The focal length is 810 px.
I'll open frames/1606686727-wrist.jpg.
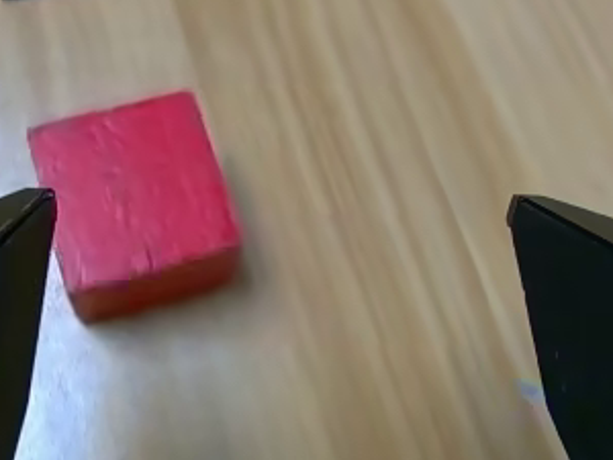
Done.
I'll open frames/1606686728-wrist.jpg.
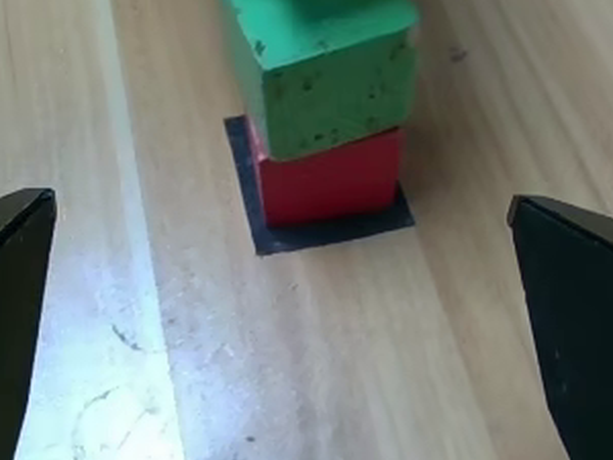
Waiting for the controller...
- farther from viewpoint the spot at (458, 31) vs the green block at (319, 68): The spot at (458, 31)
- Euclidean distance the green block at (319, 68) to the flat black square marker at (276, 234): 7.4 centimetres
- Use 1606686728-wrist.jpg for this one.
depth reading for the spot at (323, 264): 24.8 centimetres
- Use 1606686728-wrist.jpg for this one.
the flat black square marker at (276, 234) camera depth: 25.3 centimetres
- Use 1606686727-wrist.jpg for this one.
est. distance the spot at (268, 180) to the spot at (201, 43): 4.7 centimetres
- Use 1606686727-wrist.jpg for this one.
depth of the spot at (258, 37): 22.9 centimetres
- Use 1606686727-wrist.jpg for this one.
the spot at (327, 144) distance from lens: 21.6 centimetres
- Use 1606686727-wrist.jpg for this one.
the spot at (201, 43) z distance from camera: 22.6 centimetres
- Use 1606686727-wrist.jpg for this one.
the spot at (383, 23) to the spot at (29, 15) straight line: 10.2 centimetres
